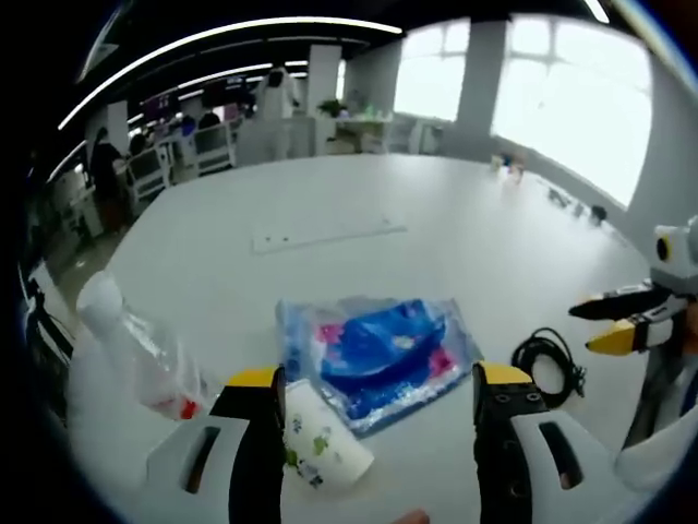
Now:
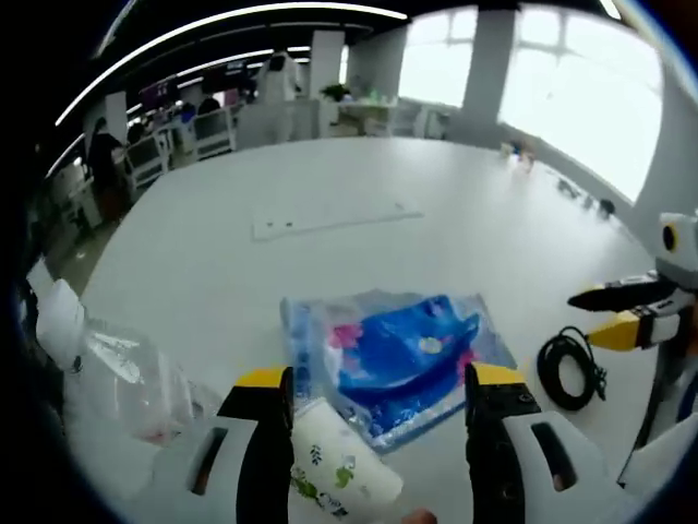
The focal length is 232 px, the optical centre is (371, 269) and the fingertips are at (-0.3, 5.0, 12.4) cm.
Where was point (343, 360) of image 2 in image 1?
[326, 352]
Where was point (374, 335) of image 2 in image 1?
[355, 334]
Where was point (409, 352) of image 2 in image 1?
[384, 347]
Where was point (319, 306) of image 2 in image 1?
[309, 309]
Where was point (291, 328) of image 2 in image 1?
[285, 325]
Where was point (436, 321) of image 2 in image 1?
[411, 322]
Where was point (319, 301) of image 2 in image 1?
[309, 305]
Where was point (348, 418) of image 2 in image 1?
[327, 399]
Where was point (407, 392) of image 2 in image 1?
[382, 382]
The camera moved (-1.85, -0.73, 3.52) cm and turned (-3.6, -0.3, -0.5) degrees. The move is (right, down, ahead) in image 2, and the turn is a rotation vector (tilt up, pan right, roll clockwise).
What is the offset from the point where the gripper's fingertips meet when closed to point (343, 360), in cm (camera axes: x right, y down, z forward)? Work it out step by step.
Match in image 1: (326, 352)
Lens distortion: small
With the camera's turn undone = (326, 352) rotated by (3.6, 0.3, 0.5) degrees = (328, 335)
Disparity in y = 335 - 360 = -25 px
Pixels from centre = 335 - 269 = 66 px
Depth = (focal length * move down - pixels from centre * move ahead) / disparity = (232 * (-0.73) - 66 * 3.52) / (-25) = (-169.36 - 232.32) / (-25) = -401.68 / (-25) = 16.1 cm
Right of the camera ≈ -2.1 cm
Down from the camera ≈ 6.7 cm
From the fingertips = (right, down, depth) - fingertips = (-2.1, 6.7, 16.1) - (-0.3, 5.0, 12.4) = (-1.8, 1.7, 3.7) cm
Would closing now pinch that exact spot? no
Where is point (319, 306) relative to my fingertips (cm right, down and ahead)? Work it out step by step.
Match in image 1: (309, 309)
Lens distortion: small
With the camera's turn undone = (309, 309) rotated by (3.6, 0.3, 0.5) degrees = (311, 294)
Disparity in y = 294 - 306 = -12 px
Pixels from centre = 294 - 269 = 25 px
Depth = (focal length * move down - pixels from centre * move ahead) / disparity = (232 * (-0.73) - 25 * 3.52) / (-12) = (-169.36 - 88) / (-12) = -257.36 / (-12) = 21.4 cm
Right of the camera ≈ -5.0 cm
Down from the camera ≈ 3.5 cm
From the fingertips = (right, down, depth) - fingertips = (-5.0, 3.5, 21.4) - (-0.3, 5.0, 12.4) = (-4.7, -1.5, 9.0) cm
Would closing now pinch that exact spot? no
